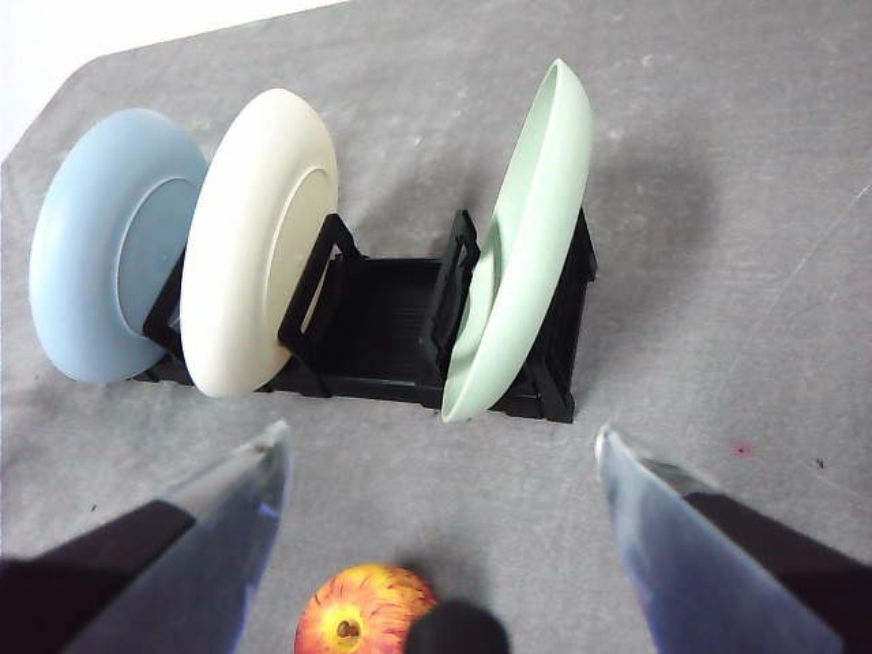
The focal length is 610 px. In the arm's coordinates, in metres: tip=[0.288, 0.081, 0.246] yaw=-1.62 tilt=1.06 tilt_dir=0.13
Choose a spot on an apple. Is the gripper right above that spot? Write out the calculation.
Apple: at (365, 608)
Spot straight below the gripper: (582, 647)
Error right in the picture ≈ -0.093 m
Error up in the picture ≈ 0.011 m
Picture right, in the arm's axes = (cos(yaw), sin(yaw)) = (cos(-1.62), sin(-1.62)) = (-0.049, -0.999)
Picture up, in the arm's axes = (-sin(yaw), cos(yaw)) = (0.999, -0.049)
Move = error right × picture right + error up × picture up = -0.093 × (-0.049, -0.999) + 0.011 × (0.999, -0.049) = (0.016, 0.092) m
Goal = tip + move = (0.288, 0.081) + (0.016, 0.092) = (0.304, 0.173) m
Distance to move = √(0.016² + 0.092²) = 0.093 m
Lined up (within 0.02 m)? 0.093 ≥ 0.02, so no
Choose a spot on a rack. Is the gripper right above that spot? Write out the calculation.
Rack: at (383, 320)
Spot straight below the gripper: (582, 647)
Error right in the picture ≈ -0.117 m
Error up in the picture ≈ 0.224 m
Picture right, in the arm's axes = (cos(yaw), sin(yaw)) = (cos(-1.62), sin(-1.62)) = (-0.049, -0.999)
Picture up, in the arm's axes = (-sin(yaw), cos(yaw)) = (0.999, -0.049)
Move = error right × picture right + error up × picture up = -0.117 × (-0.049, -0.999) + 0.224 × (0.999, -0.049) = (0.230, 0.106) m
Goal = tip + move = (0.288, 0.081) + (0.230, 0.106) = (0.518, 0.187) m
Distance to move = √(0.230² + 0.106²) = 0.253 m
Lined up (within 0.02 m)? 0.253 ≥ 0.02, so no
